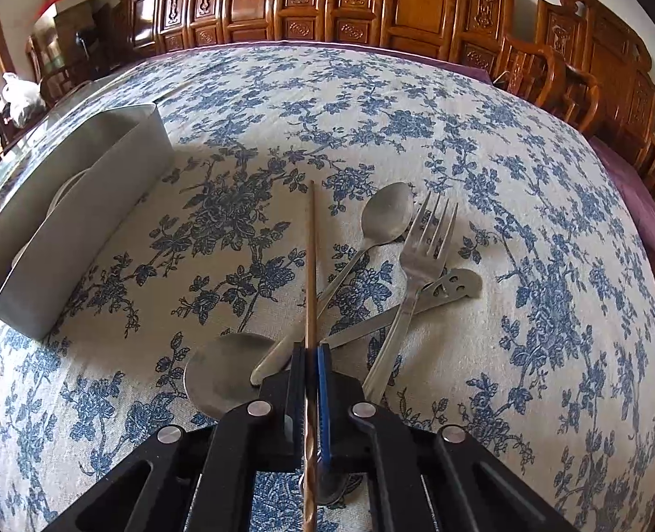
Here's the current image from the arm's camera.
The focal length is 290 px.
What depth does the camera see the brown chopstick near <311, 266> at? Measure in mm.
153 millimeters.
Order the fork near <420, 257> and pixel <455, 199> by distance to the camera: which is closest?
The fork near <420, 257>.
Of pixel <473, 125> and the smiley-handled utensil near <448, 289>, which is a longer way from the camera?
Pixel <473, 125>.
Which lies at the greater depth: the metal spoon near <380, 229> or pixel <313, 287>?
The metal spoon near <380, 229>.
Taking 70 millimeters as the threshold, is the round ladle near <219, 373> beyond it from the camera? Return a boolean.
True
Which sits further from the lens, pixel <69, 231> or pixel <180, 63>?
Pixel <180, 63>.
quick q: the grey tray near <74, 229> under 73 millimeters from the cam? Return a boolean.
False
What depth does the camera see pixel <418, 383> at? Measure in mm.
124 millimeters.
